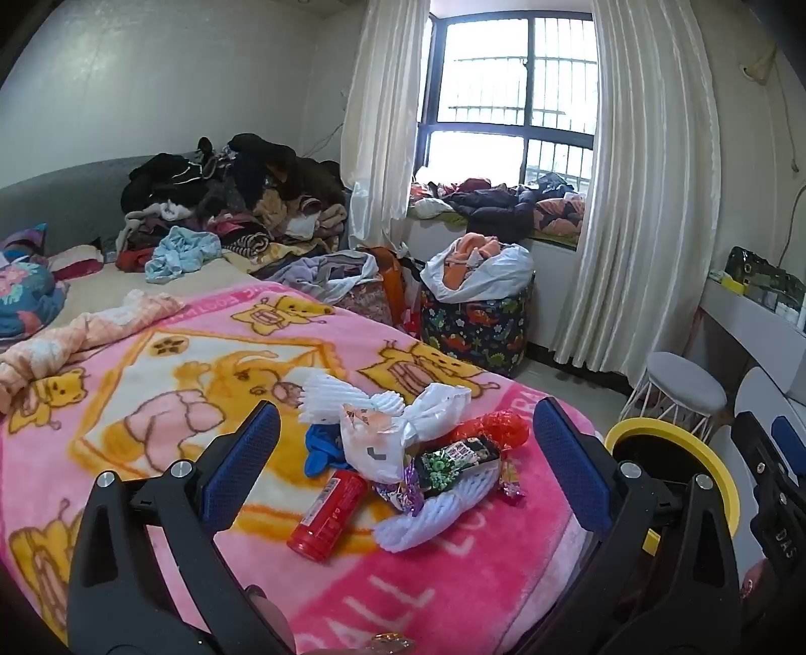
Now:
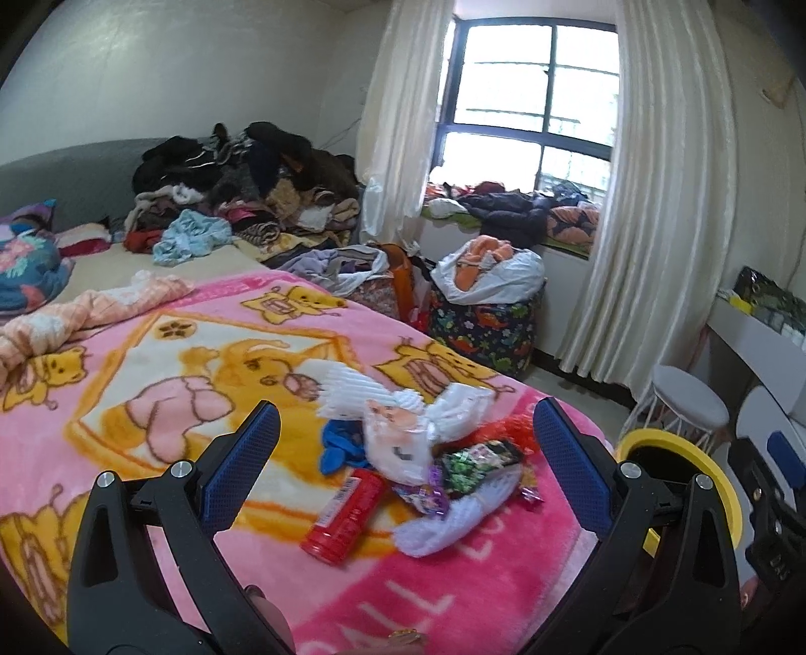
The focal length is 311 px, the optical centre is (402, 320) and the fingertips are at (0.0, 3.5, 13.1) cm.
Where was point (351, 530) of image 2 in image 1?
[332, 528]
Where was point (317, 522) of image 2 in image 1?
[302, 521]
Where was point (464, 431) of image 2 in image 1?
[442, 429]
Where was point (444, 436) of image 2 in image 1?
[421, 435]
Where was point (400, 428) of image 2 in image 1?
[374, 430]
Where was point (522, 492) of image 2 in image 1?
[503, 488]
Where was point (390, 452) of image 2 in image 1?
[365, 453]
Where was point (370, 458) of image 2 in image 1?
[349, 459]
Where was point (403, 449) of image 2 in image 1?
[377, 449]
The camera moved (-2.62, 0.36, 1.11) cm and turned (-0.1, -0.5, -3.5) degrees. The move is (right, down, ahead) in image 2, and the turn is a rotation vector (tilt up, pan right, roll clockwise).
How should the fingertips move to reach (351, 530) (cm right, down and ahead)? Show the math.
In image 1: (332, 528)
Lens distortion: too large to triangulate
Depth ≈ 19.9 cm
Right of the camera ≈ -4.0 cm
Down from the camera ≈ 16.3 cm
From the fingertips = (right, down, depth) - fingertips = (-4.0, 16.3, 19.9) - (0.0, 3.5, 13.1) = (-4.0, 12.8, 6.8) cm
Would closing now pinch that exact spot? no
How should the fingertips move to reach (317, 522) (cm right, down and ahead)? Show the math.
In image 1: (302, 521)
Lens distortion: too large to triangulate
Depth ≈ 20.1 cm
Right of the camera ≈ -6.7 cm
Down from the camera ≈ 15.9 cm
From the fingertips = (right, down, depth) - fingertips = (-6.7, 15.9, 20.1) - (0.0, 3.5, 13.1) = (-6.7, 12.4, 7.0) cm
Would closing now pinch that exact spot? no
